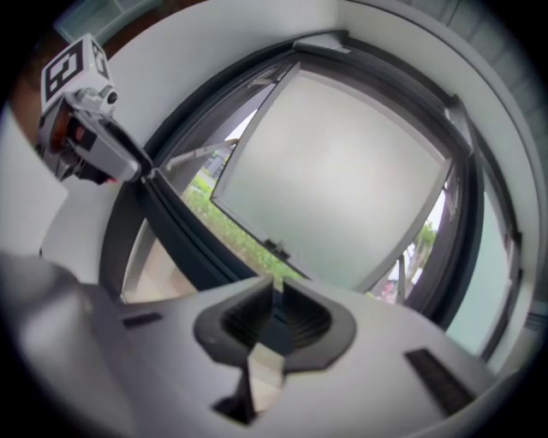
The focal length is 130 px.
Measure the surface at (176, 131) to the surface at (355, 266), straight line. Around 779mm, point to point.
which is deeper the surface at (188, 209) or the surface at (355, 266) The surface at (355, 266).
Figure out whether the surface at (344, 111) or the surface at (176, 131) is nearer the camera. The nearer one is the surface at (176, 131).
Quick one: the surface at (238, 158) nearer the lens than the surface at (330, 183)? No
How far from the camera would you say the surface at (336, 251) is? It's 470mm away.
